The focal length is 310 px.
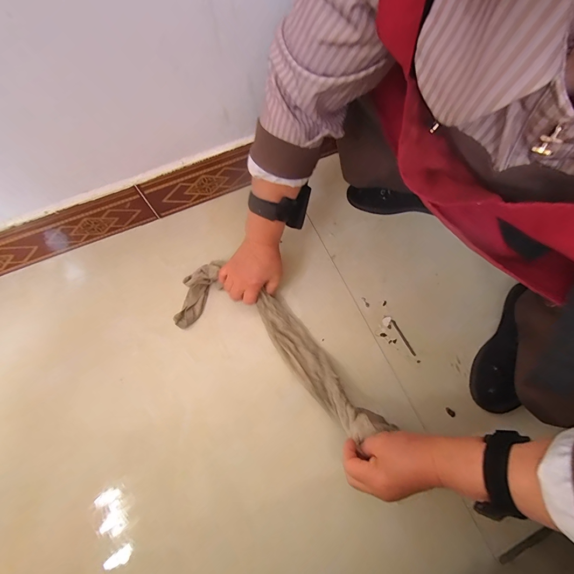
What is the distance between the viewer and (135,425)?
0.49m

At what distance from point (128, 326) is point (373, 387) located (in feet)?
1.43

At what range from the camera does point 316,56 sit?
0.27 meters

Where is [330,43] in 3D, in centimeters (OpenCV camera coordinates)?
(3.6, -19.7, 25.0)

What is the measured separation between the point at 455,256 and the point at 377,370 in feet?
0.85

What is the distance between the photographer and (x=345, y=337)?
537 millimetres

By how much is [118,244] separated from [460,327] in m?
0.66

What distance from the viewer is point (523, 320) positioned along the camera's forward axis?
442 mm

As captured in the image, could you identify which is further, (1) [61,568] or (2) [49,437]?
(2) [49,437]

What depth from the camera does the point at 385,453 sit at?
0.33 m

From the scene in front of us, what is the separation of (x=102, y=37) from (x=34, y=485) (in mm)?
607

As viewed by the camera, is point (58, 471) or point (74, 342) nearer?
point (58, 471)

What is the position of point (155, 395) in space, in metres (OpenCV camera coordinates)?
(-0.214, 0.177, 0.503)

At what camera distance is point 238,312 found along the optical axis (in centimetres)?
55.8

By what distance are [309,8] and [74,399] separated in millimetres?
608

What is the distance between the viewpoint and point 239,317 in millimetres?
555

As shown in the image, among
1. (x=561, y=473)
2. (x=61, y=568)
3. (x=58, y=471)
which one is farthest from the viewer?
(x=58, y=471)

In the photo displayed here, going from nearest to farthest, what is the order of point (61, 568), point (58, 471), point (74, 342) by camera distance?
point (61, 568)
point (58, 471)
point (74, 342)

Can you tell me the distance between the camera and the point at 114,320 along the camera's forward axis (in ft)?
1.83

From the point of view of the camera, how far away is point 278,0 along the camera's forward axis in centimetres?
43.4

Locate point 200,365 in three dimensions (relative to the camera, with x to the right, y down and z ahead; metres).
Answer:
(-0.145, 0.131, 0.514)

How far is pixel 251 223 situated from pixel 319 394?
27.4cm

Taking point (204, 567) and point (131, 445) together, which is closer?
point (204, 567)
